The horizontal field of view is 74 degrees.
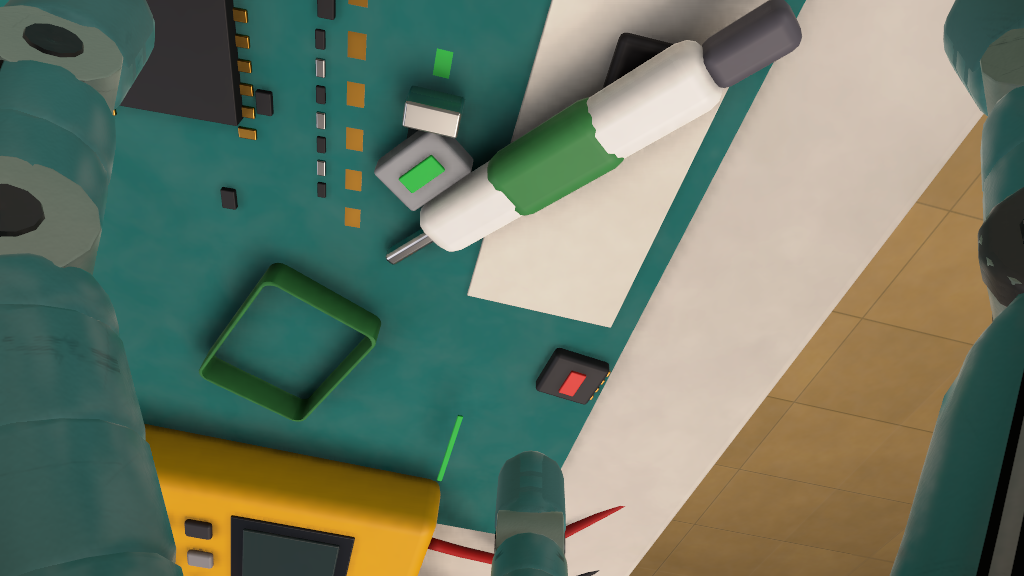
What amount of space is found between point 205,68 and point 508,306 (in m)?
0.270

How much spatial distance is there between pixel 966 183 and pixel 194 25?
54.69 inches

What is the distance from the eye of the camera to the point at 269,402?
60.3 centimetres

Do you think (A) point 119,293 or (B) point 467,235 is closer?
(B) point 467,235

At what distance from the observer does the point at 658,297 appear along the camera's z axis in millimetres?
536

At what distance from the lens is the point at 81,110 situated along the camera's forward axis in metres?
0.084

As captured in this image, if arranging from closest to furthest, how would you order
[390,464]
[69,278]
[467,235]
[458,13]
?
1. [69,278]
2. [458,13]
3. [467,235]
4. [390,464]

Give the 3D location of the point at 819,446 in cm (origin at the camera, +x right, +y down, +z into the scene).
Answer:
(82.8, 42.7, 182.1)

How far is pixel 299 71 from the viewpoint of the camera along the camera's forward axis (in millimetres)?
424

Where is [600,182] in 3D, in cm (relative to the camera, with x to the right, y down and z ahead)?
(6.1, -7.2, 46.2)

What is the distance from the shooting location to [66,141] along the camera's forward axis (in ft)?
0.258

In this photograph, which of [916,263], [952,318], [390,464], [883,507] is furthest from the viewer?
[883,507]

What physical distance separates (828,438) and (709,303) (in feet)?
4.873

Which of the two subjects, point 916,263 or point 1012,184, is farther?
point 916,263

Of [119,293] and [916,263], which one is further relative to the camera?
[916,263]

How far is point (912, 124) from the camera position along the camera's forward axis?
0.434 meters

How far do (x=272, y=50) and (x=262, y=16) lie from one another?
0.020 meters

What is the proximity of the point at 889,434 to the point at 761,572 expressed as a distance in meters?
0.757

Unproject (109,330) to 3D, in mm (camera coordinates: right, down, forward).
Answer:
(-40, 4, 67)

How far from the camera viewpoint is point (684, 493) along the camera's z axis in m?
0.705

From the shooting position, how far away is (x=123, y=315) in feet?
1.862

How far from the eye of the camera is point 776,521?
2.059m

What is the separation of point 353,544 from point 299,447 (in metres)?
0.110
